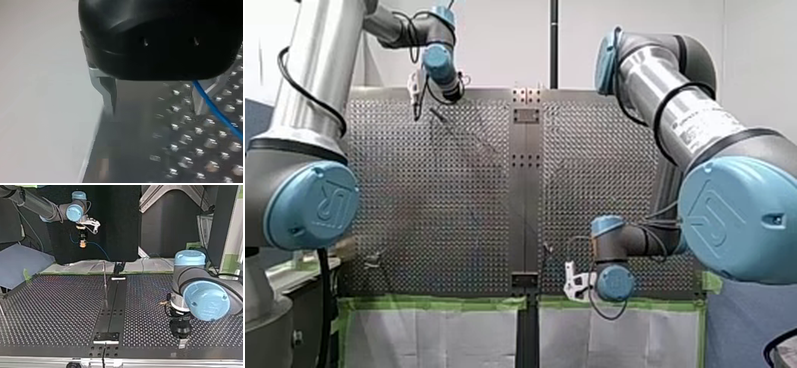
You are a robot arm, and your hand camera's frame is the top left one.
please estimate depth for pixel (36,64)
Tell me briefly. 0.248 m from the camera.
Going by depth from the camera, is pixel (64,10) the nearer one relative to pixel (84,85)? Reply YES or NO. NO
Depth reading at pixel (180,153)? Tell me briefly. That's 0.174 m.
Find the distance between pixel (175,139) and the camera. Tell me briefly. Approximately 0.183 m.
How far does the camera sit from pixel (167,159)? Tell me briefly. That's 0.171 m.
